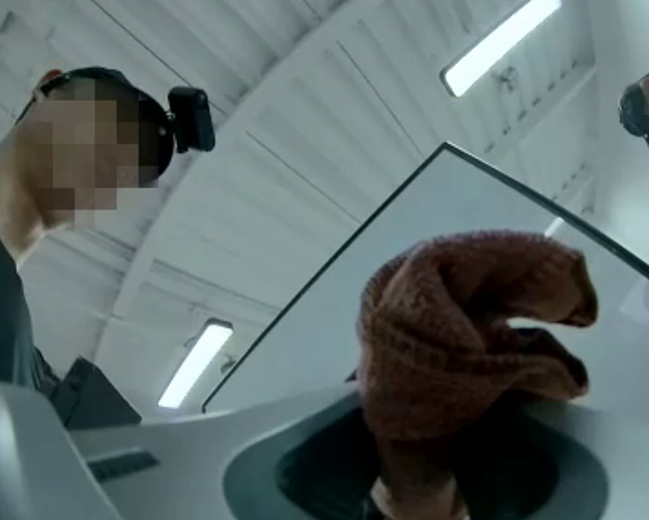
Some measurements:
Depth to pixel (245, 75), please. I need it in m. approx. 1.318 metres
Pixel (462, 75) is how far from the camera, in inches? approx. 46.7 inches
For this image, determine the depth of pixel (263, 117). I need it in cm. approx. 148.0 centimetres
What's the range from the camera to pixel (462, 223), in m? approx. 0.497 metres
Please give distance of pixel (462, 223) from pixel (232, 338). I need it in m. approx. 2.398 metres
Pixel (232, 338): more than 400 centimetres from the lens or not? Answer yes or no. no
